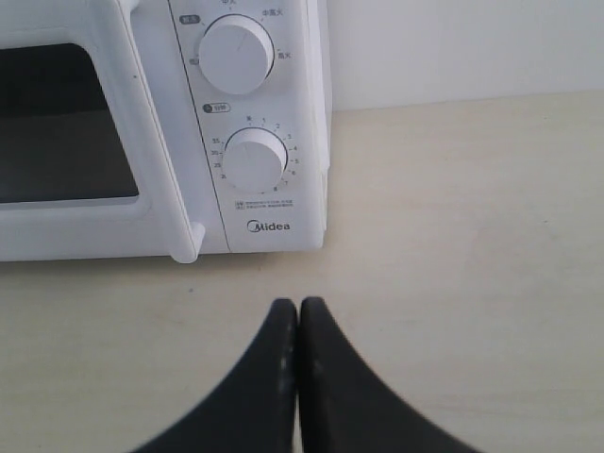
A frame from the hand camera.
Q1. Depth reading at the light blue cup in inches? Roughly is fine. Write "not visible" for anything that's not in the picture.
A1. not visible

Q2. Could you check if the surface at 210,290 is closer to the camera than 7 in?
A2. No.

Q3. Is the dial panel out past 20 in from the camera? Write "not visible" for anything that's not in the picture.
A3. No.

